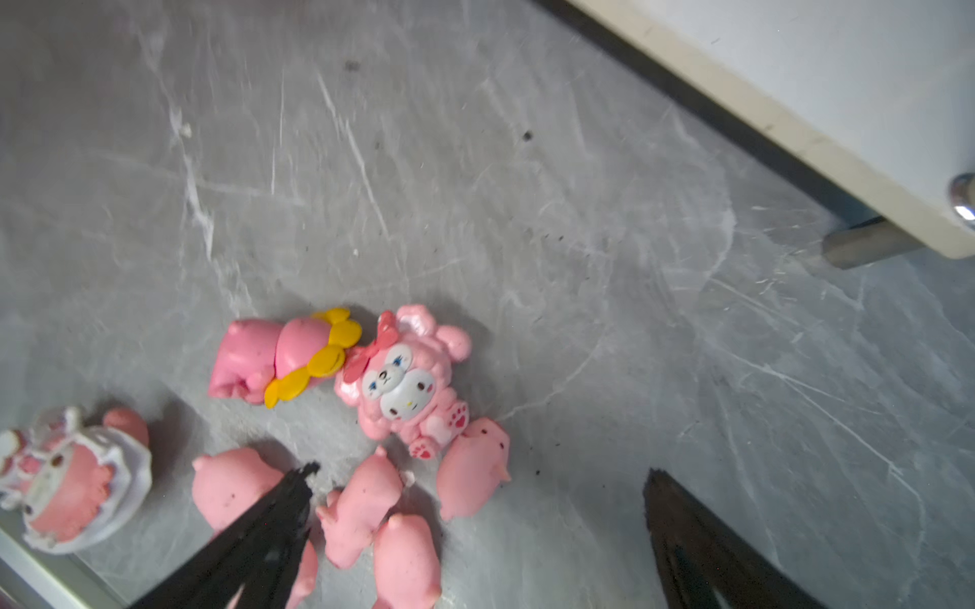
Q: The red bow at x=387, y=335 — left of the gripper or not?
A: Yes
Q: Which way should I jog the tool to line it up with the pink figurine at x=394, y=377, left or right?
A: Left
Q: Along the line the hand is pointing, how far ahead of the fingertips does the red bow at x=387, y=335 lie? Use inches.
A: 3.2 in
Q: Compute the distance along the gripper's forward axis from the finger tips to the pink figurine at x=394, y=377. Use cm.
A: 6.8 cm
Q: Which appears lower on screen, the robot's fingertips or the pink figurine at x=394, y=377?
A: The robot's fingertips
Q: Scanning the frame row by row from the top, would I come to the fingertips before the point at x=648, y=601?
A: Yes
